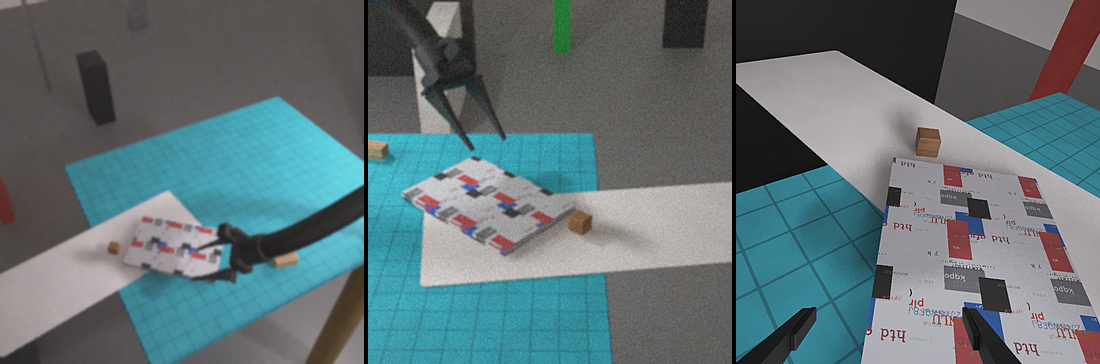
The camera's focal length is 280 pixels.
- the block at (927, 142) distance from the book at (979, 266): 14.9 cm
- the spot at (981, 205) to the spot at (1047, 274) dist: 7.8 cm
- depth to the spot at (1002, 147): 36.9 cm
- the block at (927, 142)/the book at (979, 266) closer to camera: the book
- the spot at (1047, 274) camera depth: 21.6 cm
